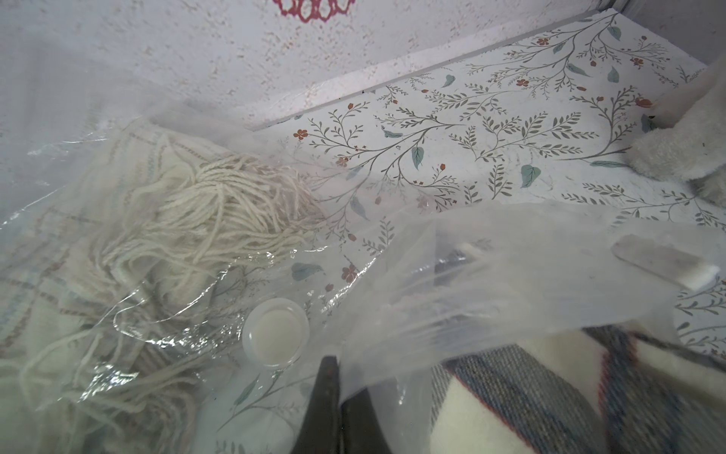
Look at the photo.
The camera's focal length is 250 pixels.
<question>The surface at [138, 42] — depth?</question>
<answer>About 272 millimetres from the camera.</answer>
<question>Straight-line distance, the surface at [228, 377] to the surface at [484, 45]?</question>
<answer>I get 525 millimetres.</answer>
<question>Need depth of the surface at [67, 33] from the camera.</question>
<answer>About 248 millimetres from the camera.</answer>
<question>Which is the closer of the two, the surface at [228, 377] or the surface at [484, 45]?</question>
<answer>The surface at [228, 377], by the look of it.</answer>
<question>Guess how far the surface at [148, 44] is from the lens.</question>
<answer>Looks like 276 millimetres.</answer>
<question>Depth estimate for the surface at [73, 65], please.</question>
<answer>It's about 267 millimetres away.</answer>
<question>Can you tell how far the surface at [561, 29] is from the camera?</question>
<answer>Somewhere near 379 millimetres.</answer>
